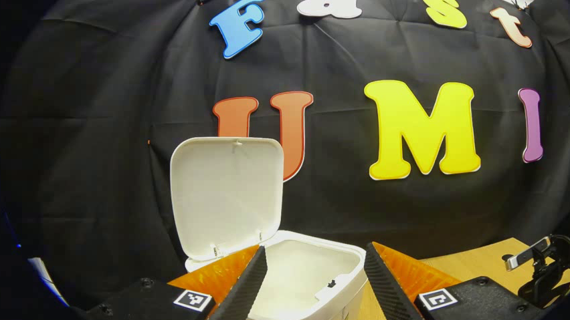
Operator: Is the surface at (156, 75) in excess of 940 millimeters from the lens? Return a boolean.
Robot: false
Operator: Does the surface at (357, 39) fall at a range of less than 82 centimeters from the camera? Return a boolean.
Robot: true
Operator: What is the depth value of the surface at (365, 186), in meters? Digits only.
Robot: 0.520
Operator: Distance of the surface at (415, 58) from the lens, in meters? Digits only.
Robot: 0.481
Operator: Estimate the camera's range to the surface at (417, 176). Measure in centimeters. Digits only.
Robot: 48.4
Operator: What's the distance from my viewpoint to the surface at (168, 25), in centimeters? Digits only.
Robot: 62.6
